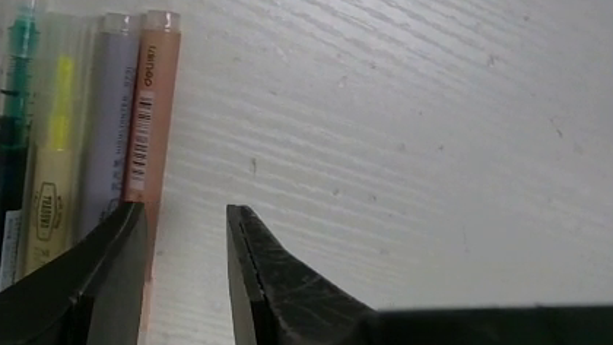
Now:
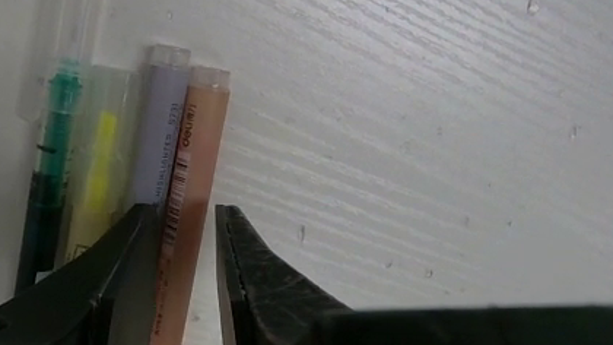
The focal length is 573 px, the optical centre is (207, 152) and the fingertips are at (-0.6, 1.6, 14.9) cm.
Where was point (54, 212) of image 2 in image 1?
[20, 153]
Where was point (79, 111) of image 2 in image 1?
[38, 56]
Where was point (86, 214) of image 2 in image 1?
[51, 152]
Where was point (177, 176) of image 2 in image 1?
[141, 115]
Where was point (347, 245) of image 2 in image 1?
[296, 176]
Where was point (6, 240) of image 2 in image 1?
out of view
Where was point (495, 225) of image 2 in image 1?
[428, 151]
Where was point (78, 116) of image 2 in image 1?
[37, 60]
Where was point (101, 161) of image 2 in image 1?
[62, 102]
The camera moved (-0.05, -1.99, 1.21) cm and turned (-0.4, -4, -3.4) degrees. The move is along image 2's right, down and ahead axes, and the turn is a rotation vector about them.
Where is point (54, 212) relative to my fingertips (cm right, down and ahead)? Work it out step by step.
Same point in image 1: (20, 153)
Lens distortion: small
Without the rotation = (20, 153) rotated by (0.4, 4, 3.4) degrees = (64, 139)
Shift in y = 139 - 212 = -73 px
Pixels from centre = 139 - 152 = -13 px
Depth = (focal length × move down - pixels from centre × move ahead) / shift = (573 × (-1.99) - (-13) × 1.21) / (-73) = (-1140.27 - (-15.73)) / (-73) = -1124.54 / (-73) = 15.4 cm
Right of the camera = (x - centre x) × depth / focal length = (54 - 207) × 15.4 / 573 = -4.1 cm
Down from the camera = (y - centre y) × depth / focal length = (212 - 152) × 15.4 / 573 = 1.6 cm
Offset = (right, down, depth) - fingertips = (-4.1, 1.6, 15.4) - (-0.6, 1.6, 14.9) = (-3.5, 0.0, 0.5) cm
Would closing now pinch that exact spot? maybe
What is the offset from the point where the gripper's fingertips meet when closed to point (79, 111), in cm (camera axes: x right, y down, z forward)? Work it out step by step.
Same point in image 1: (38, 56)
Lens distortion: small
Without the rotation = (38, 56) rotated by (0.4, 4, 3.4) degrees = (86, 45)
Shift in y = 45 - 111 = -66 px
Pixels from centre = 45 - 152 = -107 px
Depth = (focal length × move down - pixels from centre × move ahead) / shift = (573 × (-1.99) - (-107) × 1.21) / (-66) = (-1140.27 - (-129.47)) / (-66) = -1010.8 / (-66) = 15.3 cm
Right of the camera = (x - centre x) × depth / focal length = (79 - 207) × 15.3 / 573 = -3.4 cm
Down from the camera = (y - centre y) × depth / focal length = (111 - 152) × 15.3 / 573 = -1.1 cm
Offset = (right, down, depth) - fingertips = (-3.4, -1.1, 15.3) - (-0.6, 1.6, 14.9) = (-2.8, -2.7, 0.4) cm
Would closing now pinch that exact spot? no
